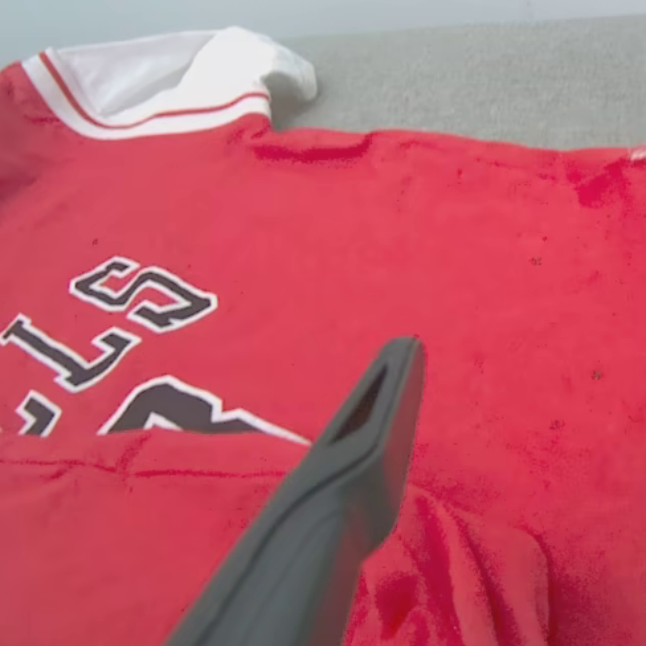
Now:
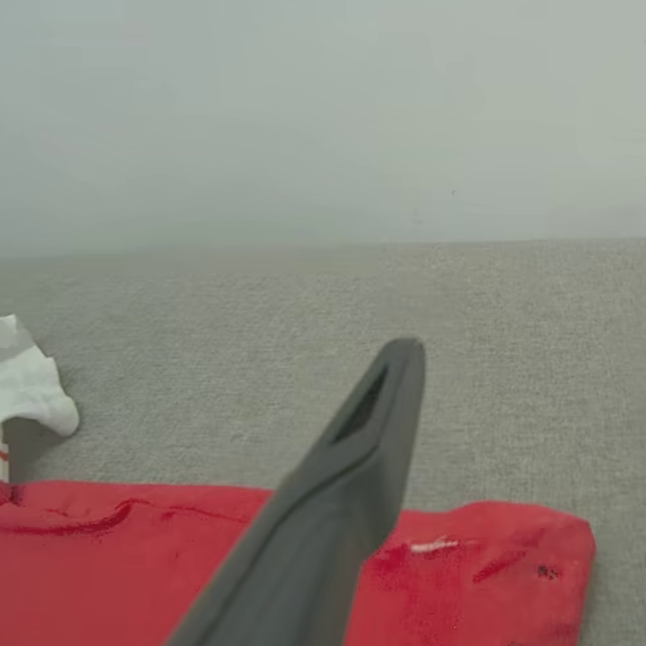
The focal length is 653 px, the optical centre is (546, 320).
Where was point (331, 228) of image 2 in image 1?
[437, 26]
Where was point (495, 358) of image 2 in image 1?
[633, 114]
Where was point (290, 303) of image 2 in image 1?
[401, 71]
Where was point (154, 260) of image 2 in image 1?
hidden
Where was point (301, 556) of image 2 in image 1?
on the gripper
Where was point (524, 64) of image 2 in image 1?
out of view
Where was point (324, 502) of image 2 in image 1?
on the gripper
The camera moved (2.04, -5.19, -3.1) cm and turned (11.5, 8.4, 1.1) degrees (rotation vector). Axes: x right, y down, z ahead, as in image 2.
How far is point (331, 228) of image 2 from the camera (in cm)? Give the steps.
Match in image 1: (437, 26)
Lens distortion: small
Corrected for the turn = (437, 26) rotated by (-11.5, -8.4, -1.1) degrees = (342, 168)
Disparity in y = 168 - 228 = -60 px
Pixels from centre = 168 - 320 = -152 px
Depth = (focal length · move down - pixels from centre · move ahead) / disparity = (653 · (-5.19) - (-152) · (-3.1)) / (-60) = (-3389.07 - 471.2) / (-60) = -3860.27 / (-60) = 64.3 cm
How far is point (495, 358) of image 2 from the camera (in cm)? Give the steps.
Match in image 1: (633, 114)
Lens distortion: small
Corrected for the turn = (633, 114) rotated by (-11.5, -8.4, -1.1) degrees = (532, 252)
Disparity in y = 252 - 358 = -106 px
Pixels from centre = 252 - 320 = -68 px
Depth = (focal length · move down - pixels from centre · move ahead) / disparity = (653 · (-5.19) - (-68) · (-3.1)) / (-106) = (-3389.07 - 210.8) / (-106) = -3599.87 / (-106) = 34.0 cm
